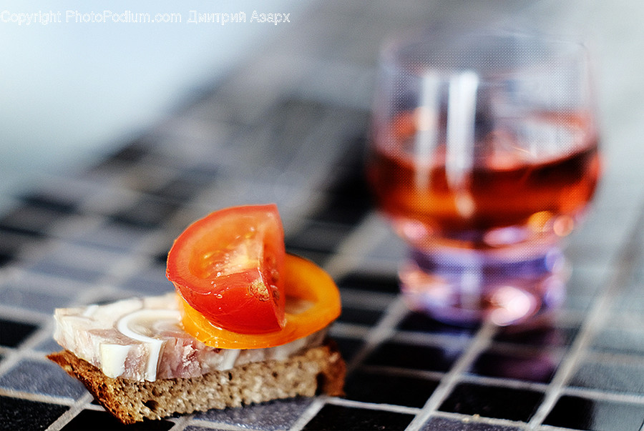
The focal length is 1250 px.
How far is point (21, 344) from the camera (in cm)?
32.0
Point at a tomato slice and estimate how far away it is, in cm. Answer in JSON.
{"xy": [298, 314], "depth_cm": 29.2}
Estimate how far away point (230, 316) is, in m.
0.278
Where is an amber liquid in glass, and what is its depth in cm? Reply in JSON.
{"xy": [487, 189], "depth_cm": 32.9}
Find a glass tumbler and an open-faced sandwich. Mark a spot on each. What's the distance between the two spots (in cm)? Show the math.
Glass tumbler: at (484, 169), depth ≈ 32.7 cm
Open-faced sandwich: at (211, 327), depth ≈ 28.3 cm
Gap across the image ≈ 7.8 cm
Depth gap = 32.7 - 28.3 = 4.4 cm
Distance = √(gap across the image² + depth gap²) = √(7.8² + 4.4²) = 9.0 cm
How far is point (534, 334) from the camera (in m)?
0.331
